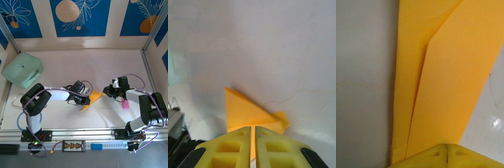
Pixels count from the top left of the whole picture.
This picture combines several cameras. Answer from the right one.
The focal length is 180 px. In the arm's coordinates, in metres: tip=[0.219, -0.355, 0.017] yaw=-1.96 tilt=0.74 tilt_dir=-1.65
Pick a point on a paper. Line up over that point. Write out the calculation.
Paper: pixel (448, 68)
Where the gripper would land: (444, 151)
Offset right in the image ≈ -0.001 m
Offset up in the image ≈ 0.045 m
Image right, in the arm's axes = (cos(yaw), sin(yaw)) = (cos(-1.96), sin(-1.96)) = (-0.379, -0.925)
Image up, in the arm's axes = (-sin(yaw), cos(yaw)) = (0.925, -0.379)
Move = offset right · image right + offset up · image up = -0.001 · (-0.379, -0.925) + 0.045 · (0.925, -0.379) = (0.042, -0.016) m
New position = tip + move = (0.219, -0.355) + (0.042, -0.016) = (0.261, -0.371) m
Distance to move = √(0.042² + (-0.016)²) = 0.045 m
Lined up before the move (within 0.02 m)? 0.045 ≥ 0.02, so no
